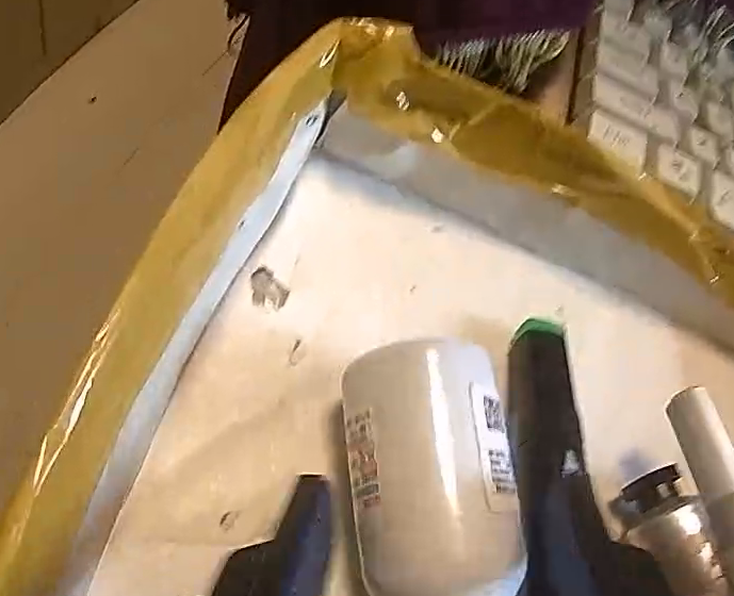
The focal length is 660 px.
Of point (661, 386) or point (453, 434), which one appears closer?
point (453, 434)

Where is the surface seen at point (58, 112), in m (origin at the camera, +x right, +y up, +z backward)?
(-0.561, 0.335, -1.052)

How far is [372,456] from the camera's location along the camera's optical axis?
4.88 inches

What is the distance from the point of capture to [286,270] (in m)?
0.163

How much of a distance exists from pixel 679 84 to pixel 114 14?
1220mm

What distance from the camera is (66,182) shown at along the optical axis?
0.994 meters

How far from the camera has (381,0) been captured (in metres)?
0.190

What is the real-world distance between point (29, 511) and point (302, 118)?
0.106 meters

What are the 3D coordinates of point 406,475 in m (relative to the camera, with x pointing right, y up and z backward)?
(0.007, -0.033, -0.119)

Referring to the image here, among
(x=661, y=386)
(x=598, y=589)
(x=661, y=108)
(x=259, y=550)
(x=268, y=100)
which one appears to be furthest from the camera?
(x=661, y=108)

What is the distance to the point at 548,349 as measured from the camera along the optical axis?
162 millimetres

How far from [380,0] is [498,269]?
0.092 m

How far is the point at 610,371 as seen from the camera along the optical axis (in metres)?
0.181

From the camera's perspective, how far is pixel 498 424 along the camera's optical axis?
0.127 meters

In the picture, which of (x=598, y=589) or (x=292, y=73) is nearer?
(x=598, y=589)

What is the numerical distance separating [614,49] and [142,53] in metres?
1.155

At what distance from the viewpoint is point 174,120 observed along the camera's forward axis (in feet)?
3.623

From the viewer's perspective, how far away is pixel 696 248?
17.4 cm

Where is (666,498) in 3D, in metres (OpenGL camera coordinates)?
(0.073, -0.049, -0.143)

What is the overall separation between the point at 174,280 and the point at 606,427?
0.404 feet

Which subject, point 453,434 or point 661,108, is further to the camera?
point 661,108

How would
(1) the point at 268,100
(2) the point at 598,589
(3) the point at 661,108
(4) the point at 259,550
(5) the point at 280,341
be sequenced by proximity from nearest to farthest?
(2) the point at 598,589
(4) the point at 259,550
(1) the point at 268,100
(5) the point at 280,341
(3) the point at 661,108

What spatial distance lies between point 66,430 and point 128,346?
0.019 meters
